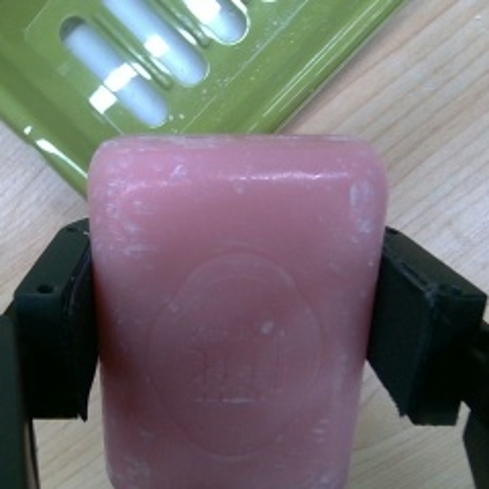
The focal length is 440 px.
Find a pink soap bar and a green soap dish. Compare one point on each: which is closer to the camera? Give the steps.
Pink soap bar: at (237, 219), depth: about 6.8 cm
Green soap dish: at (92, 70), depth: about 13.9 cm
Depths: 6.8 < 13.9
Closer to the camera: pink soap bar
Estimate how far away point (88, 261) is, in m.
0.079
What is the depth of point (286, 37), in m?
0.133
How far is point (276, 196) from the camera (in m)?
0.068
